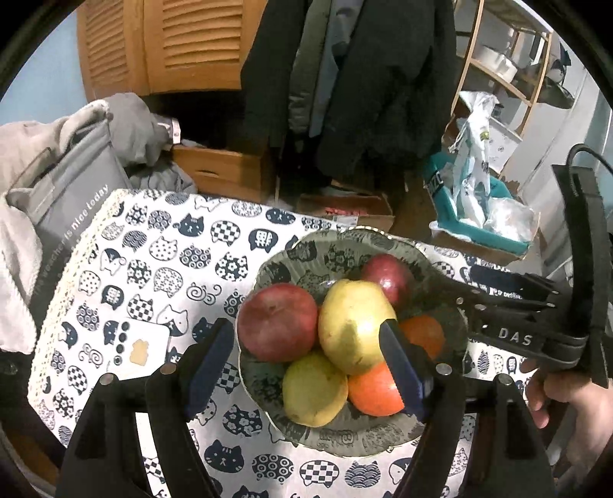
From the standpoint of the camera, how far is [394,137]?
480mm

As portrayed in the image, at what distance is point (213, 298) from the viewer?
26.3 cm

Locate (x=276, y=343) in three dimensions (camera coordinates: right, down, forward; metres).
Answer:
(-0.022, 0.067, 0.177)

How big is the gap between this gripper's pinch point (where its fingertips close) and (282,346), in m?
0.063

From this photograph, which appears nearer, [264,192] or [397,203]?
[397,203]

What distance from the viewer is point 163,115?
23.28 inches

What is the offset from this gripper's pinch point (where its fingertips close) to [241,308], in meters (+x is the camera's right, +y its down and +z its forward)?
(-0.055, 0.009, 0.070)

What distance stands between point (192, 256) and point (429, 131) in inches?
21.15

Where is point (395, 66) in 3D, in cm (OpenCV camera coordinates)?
(15.5, -33.0, 28.0)

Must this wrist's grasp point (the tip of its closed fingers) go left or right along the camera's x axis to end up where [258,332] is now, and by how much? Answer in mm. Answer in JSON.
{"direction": "left", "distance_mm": 36}

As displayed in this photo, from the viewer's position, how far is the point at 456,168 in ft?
1.478

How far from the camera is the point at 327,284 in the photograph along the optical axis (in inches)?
11.35

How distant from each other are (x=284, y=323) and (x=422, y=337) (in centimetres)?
13.6

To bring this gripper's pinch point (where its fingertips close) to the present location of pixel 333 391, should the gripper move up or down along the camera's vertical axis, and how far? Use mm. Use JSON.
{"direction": "down", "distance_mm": 76}

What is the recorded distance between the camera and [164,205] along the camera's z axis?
0.302 m

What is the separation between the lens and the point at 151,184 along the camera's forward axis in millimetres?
565

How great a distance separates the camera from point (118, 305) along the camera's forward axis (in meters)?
0.227

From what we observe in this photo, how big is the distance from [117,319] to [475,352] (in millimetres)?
465

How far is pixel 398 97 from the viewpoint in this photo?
0.414 m

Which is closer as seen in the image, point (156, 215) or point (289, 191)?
point (156, 215)

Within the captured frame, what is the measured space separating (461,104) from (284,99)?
529 millimetres

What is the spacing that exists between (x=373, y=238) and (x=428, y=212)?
0.959 ft

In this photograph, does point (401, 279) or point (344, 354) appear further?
point (401, 279)

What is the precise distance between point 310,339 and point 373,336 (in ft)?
0.177

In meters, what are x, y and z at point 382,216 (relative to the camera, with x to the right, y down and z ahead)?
(0.227, -0.123, 0.650)

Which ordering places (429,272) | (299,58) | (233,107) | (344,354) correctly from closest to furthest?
1. (344,354)
2. (429,272)
3. (299,58)
4. (233,107)

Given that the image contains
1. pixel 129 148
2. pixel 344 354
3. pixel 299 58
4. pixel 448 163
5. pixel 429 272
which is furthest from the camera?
pixel 448 163
